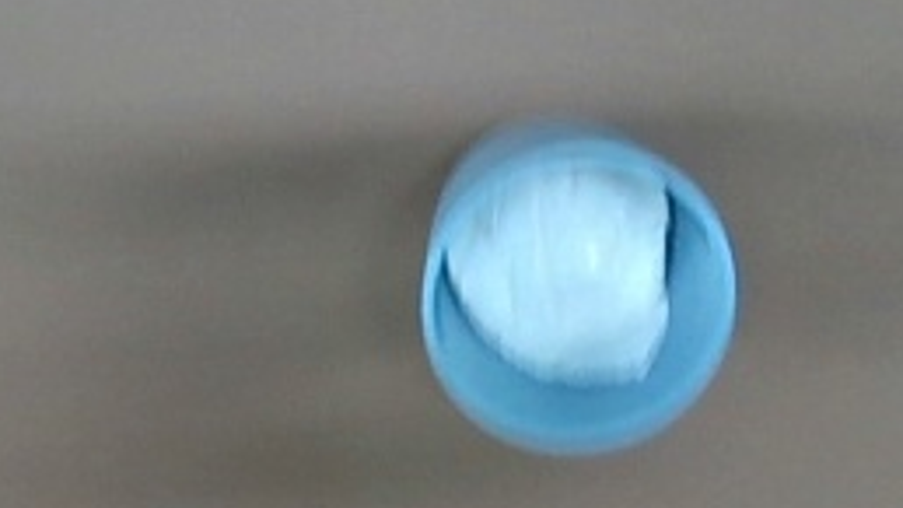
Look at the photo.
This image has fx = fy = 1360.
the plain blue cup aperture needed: 4 inches.
